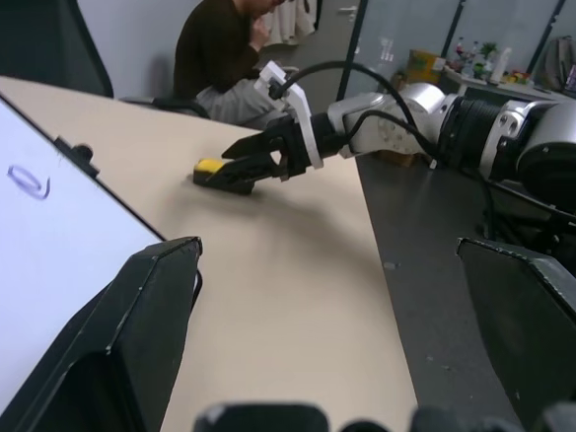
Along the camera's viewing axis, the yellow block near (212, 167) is 17 inches out.
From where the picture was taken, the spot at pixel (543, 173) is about 11 inches away.
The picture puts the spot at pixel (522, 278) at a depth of 3 inches.
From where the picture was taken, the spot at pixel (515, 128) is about 12 inches away.
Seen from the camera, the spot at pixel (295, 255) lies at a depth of 14 inches.
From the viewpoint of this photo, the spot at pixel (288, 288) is 12 inches away.
